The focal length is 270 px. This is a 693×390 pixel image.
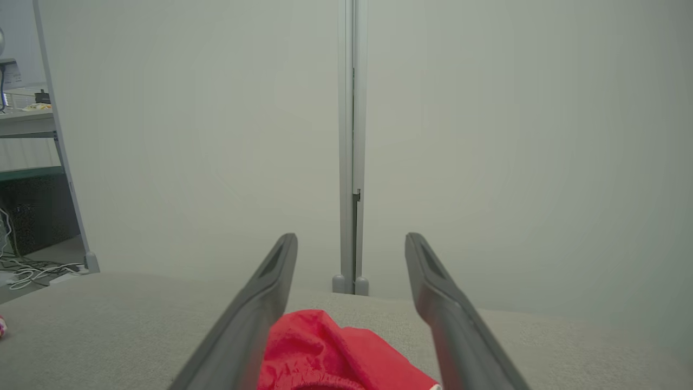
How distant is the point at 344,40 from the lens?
649mm

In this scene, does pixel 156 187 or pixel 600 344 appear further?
pixel 156 187

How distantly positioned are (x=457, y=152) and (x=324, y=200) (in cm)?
36.7

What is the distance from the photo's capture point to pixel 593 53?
54.6cm

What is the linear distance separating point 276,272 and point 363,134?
65.3 cm

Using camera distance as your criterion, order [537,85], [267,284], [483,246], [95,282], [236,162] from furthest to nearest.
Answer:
1. [236,162]
2. [483,246]
3. [537,85]
4. [95,282]
5. [267,284]

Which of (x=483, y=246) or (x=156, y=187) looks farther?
(x=156, y=187)

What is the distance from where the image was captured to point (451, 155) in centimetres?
66.0

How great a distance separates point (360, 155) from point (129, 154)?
0.740 m

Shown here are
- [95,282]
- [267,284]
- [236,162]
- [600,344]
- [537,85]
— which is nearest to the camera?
[267,284]

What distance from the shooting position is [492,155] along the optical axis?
0.639 meters

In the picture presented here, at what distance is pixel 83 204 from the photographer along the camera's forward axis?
0.922 metres

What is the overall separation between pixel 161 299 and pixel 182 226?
50.3 centimetres

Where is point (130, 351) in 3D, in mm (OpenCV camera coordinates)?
(-257, 162, 308)

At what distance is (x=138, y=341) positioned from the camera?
32.7cm

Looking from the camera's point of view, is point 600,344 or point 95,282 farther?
point 95,282

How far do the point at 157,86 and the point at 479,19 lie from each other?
0.869m

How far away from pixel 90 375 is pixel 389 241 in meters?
0.627

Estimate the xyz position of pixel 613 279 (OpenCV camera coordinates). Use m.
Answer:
(0.659, 0.157, 0.637)

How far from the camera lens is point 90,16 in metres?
0.746

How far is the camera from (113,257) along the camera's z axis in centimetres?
95.8

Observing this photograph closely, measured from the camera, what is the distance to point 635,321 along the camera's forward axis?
2.113ft

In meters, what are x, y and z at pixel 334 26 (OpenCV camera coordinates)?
(-0.029, -0.461, 0.645)
